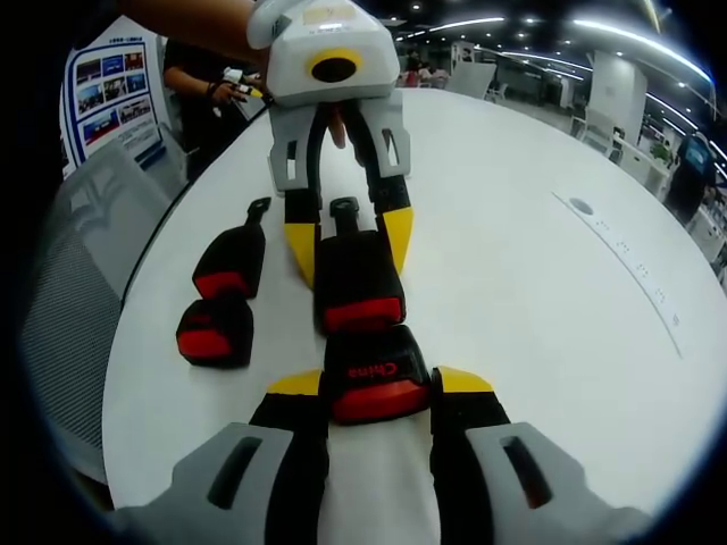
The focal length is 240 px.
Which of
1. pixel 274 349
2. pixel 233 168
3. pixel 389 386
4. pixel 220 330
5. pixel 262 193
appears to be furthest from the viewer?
pixel 233 168

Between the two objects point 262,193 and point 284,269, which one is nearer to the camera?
point 284,269

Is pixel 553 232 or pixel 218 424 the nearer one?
pixel 218 424

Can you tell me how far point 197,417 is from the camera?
102mm

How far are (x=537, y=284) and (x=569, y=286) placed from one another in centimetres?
3.7

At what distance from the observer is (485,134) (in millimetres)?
447

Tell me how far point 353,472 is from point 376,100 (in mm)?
223

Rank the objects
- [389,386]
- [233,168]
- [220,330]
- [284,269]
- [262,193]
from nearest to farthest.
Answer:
1. [389,386]
2. [220,330]
3. [284,269]
4. [262,193]
5. [233,168]

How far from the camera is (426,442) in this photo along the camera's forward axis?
0.097m

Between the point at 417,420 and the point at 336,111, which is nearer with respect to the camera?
the point at 417,420

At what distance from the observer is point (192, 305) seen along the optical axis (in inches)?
5.17

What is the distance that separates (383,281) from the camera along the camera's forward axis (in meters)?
0.135

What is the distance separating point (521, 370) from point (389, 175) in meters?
0.153

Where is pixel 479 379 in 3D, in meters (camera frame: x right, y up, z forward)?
(0.046, -0.047, 0.086)

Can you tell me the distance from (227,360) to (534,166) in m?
0.489

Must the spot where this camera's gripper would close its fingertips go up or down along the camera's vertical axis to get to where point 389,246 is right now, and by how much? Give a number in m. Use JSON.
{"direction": "up", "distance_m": 0.076}

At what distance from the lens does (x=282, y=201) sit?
0.267 m

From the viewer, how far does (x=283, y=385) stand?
8.5 cm

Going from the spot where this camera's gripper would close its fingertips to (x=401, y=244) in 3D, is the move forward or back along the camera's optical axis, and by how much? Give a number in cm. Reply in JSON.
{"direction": "forward", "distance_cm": 3.9}

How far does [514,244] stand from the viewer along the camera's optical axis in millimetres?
191

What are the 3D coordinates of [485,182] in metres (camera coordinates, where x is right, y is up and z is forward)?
(0.149, 0.112, 0.274)

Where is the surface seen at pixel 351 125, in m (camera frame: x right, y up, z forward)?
(-0.014, 0.102, 0.150)

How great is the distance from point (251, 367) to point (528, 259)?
0.757 feet

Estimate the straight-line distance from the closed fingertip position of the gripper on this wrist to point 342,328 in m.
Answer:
0.035

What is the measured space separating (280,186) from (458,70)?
5.742 feet

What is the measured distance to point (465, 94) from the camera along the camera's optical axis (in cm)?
108.2

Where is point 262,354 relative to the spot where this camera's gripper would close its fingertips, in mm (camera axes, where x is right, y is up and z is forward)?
(-74, 5, 12)
